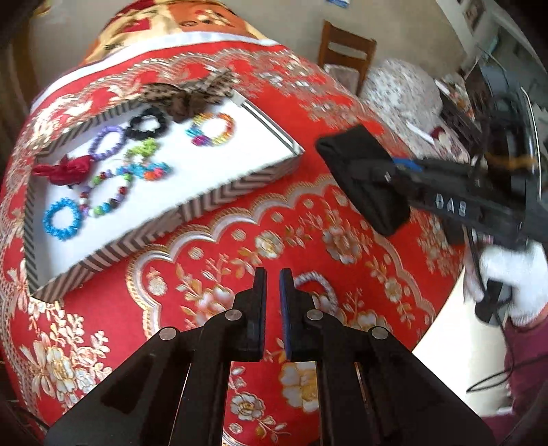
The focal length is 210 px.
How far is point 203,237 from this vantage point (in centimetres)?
19.4

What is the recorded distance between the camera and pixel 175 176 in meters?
0.22

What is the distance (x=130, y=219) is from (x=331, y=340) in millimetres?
206

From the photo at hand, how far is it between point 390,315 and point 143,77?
0.57m

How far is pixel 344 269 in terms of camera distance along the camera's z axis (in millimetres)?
209

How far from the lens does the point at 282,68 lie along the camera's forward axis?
428 millimetres

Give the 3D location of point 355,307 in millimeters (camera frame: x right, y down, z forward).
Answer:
(85, 84, 192)

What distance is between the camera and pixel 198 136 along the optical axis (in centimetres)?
24.8

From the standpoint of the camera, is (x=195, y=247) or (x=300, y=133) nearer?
(x=195, y=247)

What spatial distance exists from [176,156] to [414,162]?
0.26 meters

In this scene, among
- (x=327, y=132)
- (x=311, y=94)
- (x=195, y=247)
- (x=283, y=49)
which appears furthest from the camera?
(x=283, y=49)

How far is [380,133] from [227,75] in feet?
1.05

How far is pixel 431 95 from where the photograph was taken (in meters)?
1.17

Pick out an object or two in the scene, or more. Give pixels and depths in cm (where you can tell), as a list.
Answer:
- cushion (355, 144): 16.7 cm
- silver braided bracelet (317, 278)
- striped tray (206, 206): 18.8 cm

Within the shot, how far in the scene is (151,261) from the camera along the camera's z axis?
0.17 meters

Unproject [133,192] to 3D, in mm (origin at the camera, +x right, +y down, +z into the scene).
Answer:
(-151, -36, 194)

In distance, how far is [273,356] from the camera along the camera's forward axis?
156 millimetres

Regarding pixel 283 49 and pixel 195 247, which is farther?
pixel 283 49
